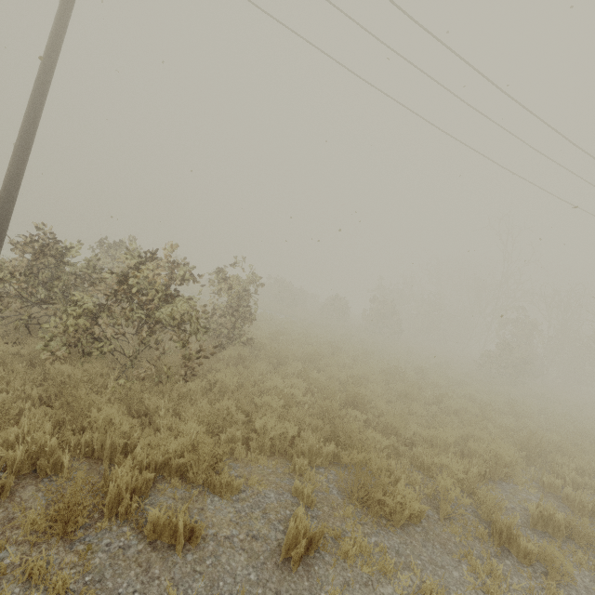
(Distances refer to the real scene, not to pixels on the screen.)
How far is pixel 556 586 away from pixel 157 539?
190 inches

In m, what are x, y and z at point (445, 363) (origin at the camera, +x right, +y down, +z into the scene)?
(8.88, 3.92, 17.81)

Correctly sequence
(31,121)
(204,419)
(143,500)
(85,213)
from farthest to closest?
(85,213) > (31,121) > (204,419) > (143,500)

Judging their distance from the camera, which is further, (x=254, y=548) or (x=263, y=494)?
(x=263, y=494)

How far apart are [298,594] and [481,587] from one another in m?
2.18

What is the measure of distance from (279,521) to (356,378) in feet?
20.0

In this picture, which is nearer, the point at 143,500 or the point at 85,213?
the point at 143,500

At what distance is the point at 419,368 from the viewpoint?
45.2 ft

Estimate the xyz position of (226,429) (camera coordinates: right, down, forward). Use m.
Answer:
(-1.24, 2.29, 5.19)

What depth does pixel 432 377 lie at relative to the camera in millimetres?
12680

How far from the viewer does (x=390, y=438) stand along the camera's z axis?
6.44m

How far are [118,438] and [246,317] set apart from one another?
6.10 m

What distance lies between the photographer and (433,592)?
10.3ft

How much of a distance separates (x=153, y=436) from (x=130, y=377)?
2305mm

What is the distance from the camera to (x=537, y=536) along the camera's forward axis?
4.57 meters

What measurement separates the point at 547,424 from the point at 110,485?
14.4 m

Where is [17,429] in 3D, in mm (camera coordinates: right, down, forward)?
(-3496, 1641, 3711)

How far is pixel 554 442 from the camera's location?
26.4 feet

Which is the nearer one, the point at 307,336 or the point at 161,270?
the point at 161,270

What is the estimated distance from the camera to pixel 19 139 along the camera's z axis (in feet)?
20.4

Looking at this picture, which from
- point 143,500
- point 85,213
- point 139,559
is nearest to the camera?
point 139,559

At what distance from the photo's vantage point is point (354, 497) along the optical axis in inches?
157

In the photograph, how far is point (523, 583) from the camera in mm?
3498
